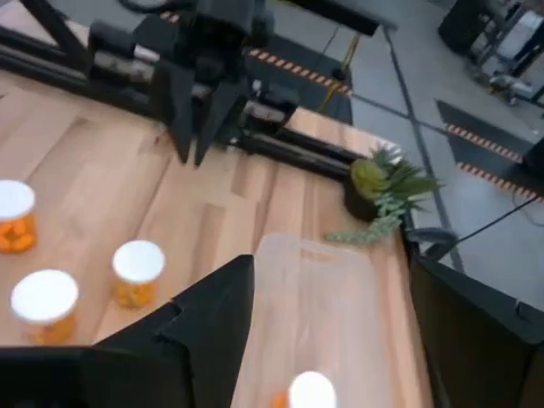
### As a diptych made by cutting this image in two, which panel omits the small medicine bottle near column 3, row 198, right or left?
Right.

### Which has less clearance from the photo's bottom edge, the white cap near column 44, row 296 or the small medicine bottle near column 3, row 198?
The white cap.

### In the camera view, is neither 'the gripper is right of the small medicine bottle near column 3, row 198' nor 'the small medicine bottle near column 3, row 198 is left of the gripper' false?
Yes.

